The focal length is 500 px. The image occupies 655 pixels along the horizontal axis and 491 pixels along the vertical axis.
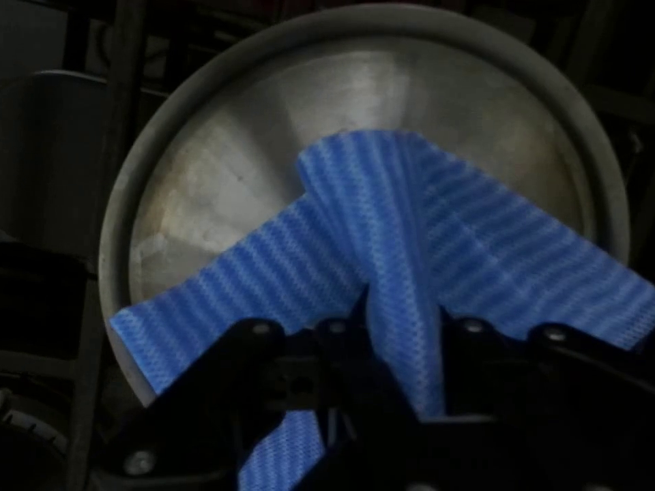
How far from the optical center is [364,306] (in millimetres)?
148

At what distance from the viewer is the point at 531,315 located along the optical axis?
0.151 m

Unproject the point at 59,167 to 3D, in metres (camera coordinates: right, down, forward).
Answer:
(-0.099, -0.029, 0.181)

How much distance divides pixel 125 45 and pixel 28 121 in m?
0.051

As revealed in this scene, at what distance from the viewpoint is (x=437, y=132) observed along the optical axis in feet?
0.555

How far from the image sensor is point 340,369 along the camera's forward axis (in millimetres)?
104

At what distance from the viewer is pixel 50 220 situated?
18.5cm

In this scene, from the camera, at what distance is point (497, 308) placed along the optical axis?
151mm

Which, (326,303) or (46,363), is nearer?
(326,303)

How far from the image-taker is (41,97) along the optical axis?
17.3cm

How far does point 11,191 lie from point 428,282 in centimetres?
15.4

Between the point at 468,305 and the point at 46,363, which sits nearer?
the point at 468,305

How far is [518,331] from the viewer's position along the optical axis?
5.89 inches

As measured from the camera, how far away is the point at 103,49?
0.573ft

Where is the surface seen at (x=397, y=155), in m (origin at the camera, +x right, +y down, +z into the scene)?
(0.020, -0.026, 0.145)

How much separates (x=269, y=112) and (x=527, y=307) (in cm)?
10.0

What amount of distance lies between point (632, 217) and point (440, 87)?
0.336ft

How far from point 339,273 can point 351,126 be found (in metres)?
0.050

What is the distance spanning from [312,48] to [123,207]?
81 mm

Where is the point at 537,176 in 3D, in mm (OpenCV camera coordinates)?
(72, -24, 178)
